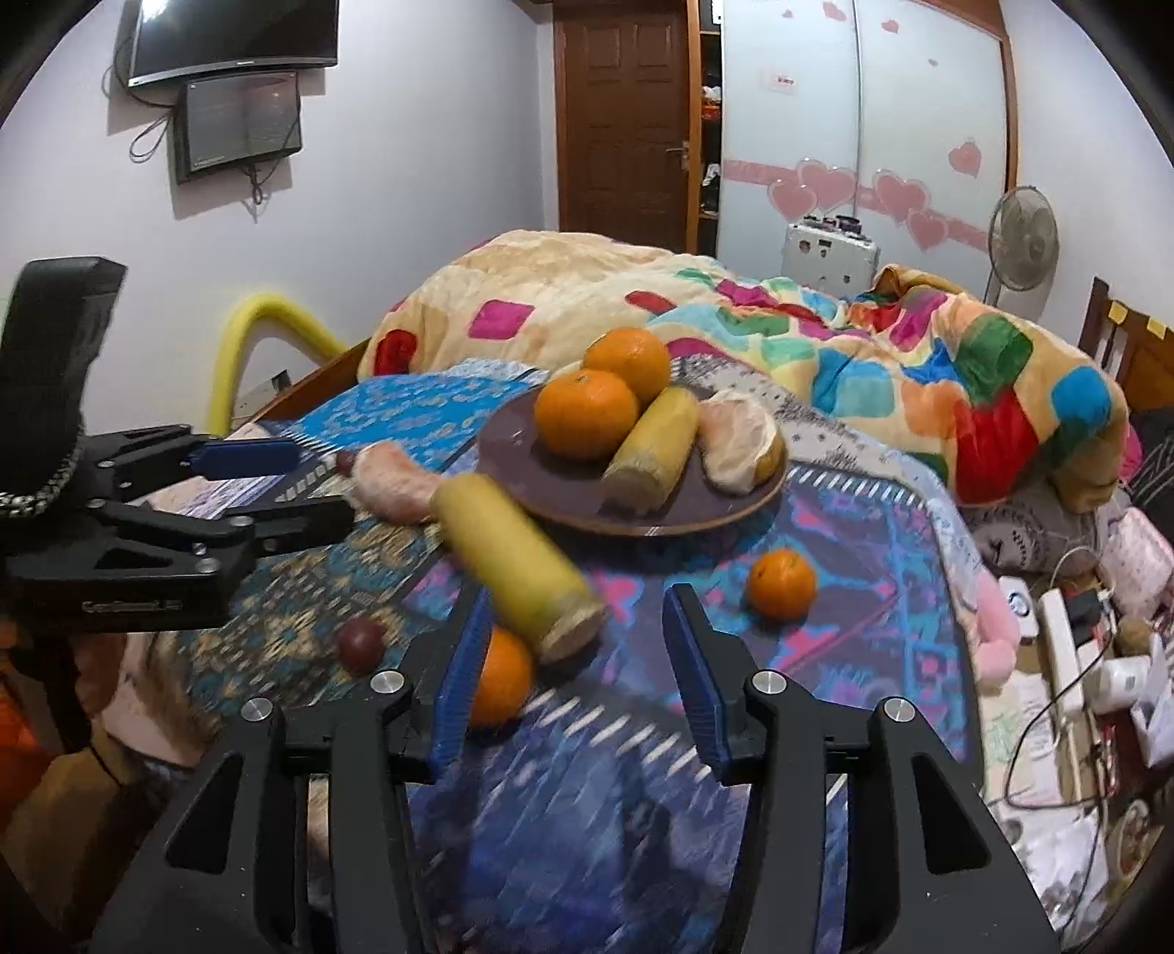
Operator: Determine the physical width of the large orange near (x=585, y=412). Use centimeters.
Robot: roughly 6.2 centimeters
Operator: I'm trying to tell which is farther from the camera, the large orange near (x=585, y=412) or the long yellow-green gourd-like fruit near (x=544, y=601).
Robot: the large orange
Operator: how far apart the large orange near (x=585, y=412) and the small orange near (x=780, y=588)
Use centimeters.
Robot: roughly 14.3 centimeters
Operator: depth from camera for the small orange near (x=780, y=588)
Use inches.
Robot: roughly 7.0 inches
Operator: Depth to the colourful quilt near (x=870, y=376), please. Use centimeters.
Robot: roughly 49.7 centimeters
